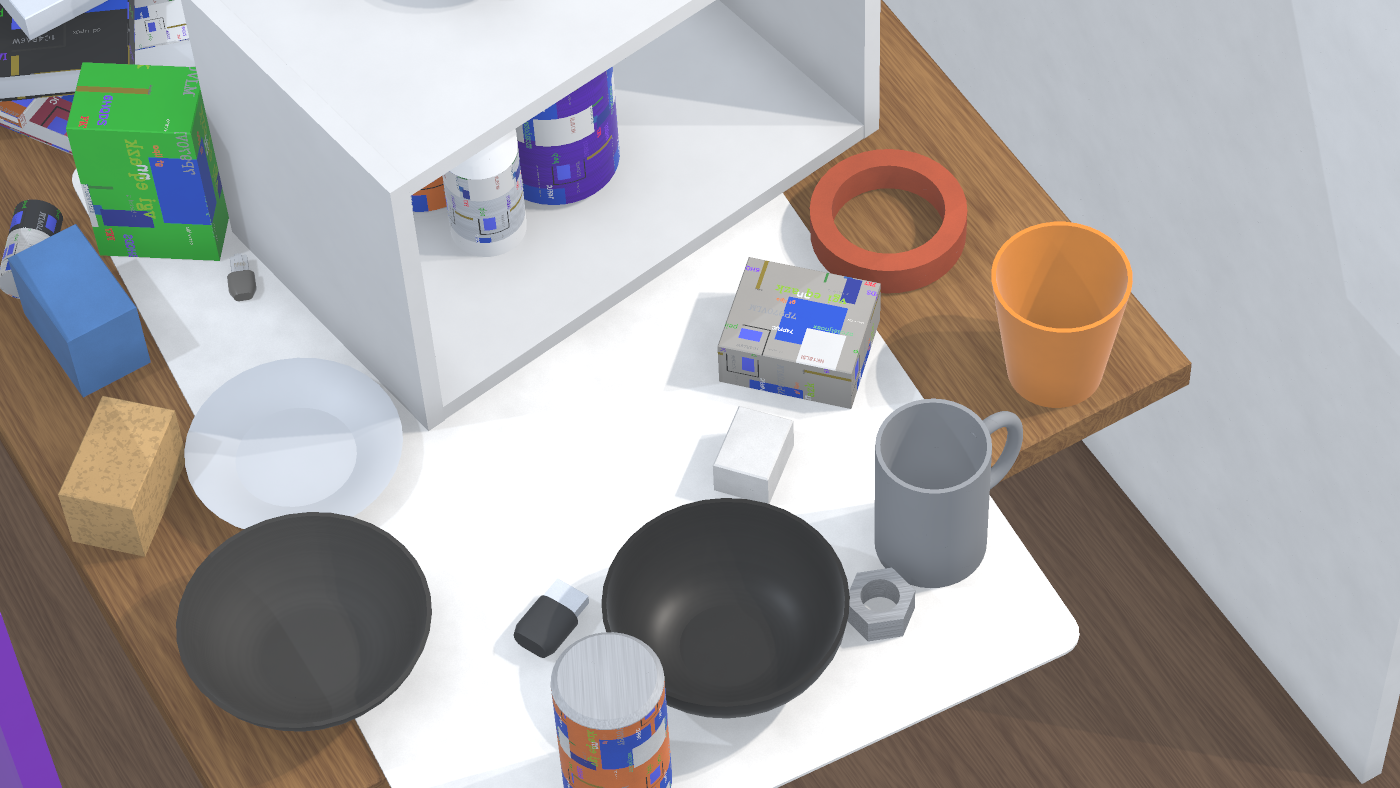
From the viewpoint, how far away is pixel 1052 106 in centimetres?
297.2

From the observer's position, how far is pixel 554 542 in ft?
7.502

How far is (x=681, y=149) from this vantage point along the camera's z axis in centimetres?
245.8

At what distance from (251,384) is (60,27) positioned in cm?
29.7

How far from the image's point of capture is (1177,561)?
124.31 inches

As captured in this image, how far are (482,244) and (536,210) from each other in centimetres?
5.4

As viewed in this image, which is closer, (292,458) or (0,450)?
(292,458)

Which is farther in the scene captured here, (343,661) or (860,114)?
(860,114)

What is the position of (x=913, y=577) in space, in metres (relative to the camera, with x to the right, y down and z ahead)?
(0.134, 0.115, 2.250)

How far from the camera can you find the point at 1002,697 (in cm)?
308.1

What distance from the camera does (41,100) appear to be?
245.1 cm

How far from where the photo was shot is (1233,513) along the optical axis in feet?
9.873

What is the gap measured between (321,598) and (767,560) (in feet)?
0.924

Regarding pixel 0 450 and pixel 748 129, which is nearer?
pixel 748 129

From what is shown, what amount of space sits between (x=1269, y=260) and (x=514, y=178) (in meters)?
0.671

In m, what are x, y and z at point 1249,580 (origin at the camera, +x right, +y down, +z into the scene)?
(0.465, 0.158, 3.041)

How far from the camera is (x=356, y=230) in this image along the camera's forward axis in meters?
2.234

